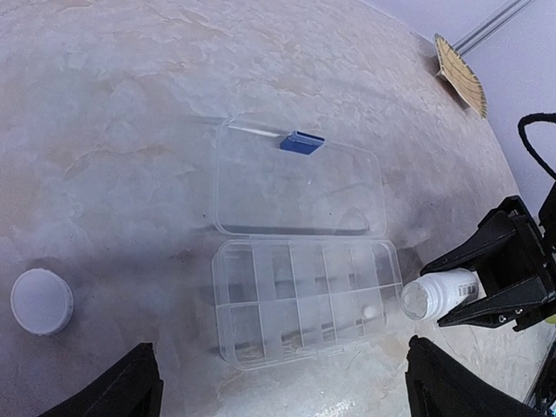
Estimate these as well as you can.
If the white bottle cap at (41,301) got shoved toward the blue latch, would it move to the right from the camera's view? yes
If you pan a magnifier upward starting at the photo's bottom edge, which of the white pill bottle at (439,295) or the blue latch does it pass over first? the white pill bottle
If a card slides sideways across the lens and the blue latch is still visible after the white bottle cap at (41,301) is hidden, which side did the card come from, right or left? left
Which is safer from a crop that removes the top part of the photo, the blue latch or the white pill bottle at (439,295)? the white pill bottle
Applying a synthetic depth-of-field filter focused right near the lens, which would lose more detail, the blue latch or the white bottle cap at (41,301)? the blue latch
